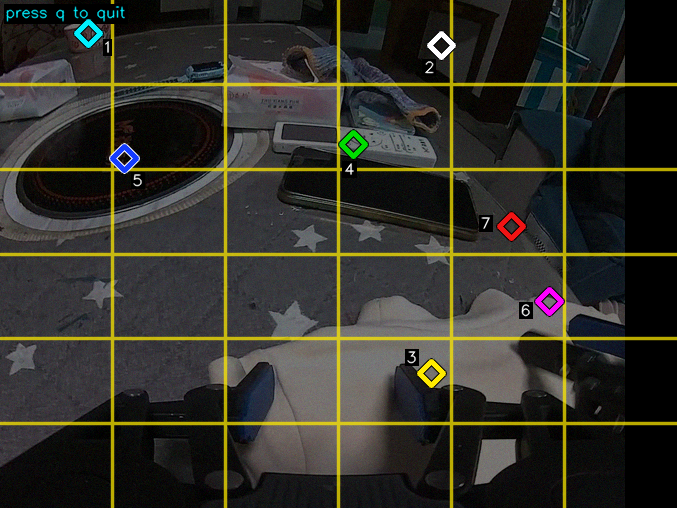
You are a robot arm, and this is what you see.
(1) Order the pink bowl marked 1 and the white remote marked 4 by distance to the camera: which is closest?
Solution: The white remote.
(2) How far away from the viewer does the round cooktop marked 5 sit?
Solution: 0.322 metres.
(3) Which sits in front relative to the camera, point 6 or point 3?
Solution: Point 3.
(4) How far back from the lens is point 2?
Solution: 2.430 metres.
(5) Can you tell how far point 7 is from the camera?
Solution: 0.307 metres.
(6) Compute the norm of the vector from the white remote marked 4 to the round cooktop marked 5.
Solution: 0.217 metres.
